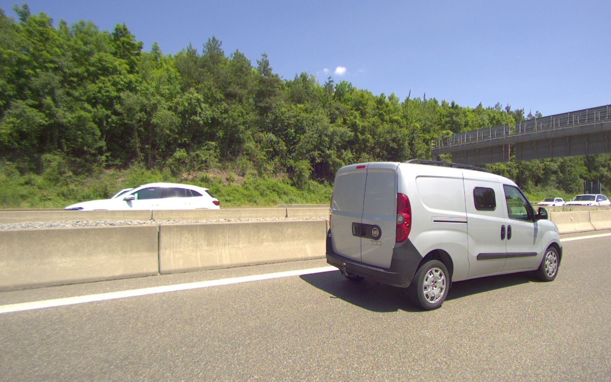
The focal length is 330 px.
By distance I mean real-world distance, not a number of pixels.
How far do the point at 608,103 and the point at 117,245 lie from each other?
37.9 metres

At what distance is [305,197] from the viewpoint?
489 centimetres

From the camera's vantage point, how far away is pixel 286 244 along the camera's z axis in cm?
693

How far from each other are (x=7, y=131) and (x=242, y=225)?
108ft

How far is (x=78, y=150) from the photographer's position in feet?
103

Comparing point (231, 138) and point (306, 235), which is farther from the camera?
point (231, 138)

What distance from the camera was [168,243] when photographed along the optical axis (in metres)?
5.81

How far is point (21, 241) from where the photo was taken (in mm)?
4879

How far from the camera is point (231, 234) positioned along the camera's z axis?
6.40m

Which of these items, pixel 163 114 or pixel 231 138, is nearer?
pixel 163 114

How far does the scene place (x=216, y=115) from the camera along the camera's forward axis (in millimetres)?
36379

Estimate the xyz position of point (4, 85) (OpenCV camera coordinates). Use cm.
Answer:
(-2506, -843, 2768)

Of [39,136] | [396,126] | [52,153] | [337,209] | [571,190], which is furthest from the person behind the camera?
[571,190]

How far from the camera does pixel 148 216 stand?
7662 mm

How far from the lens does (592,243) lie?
31.7ft

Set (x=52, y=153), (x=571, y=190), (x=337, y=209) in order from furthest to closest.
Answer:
(x=571, y=190)
(x=52, y=153)
(x=337, y=209)

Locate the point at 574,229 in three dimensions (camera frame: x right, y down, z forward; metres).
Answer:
(10.92, 1.51, 13.07)

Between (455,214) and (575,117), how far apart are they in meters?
35.0

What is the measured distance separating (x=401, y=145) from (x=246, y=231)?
44.0 meters

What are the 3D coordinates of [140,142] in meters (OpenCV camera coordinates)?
(-18.41, -5.17, 36.76)

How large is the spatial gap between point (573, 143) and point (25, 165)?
4840cm

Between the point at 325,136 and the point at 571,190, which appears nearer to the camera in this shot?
the point at 325,136

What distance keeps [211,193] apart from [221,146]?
28.5 metres
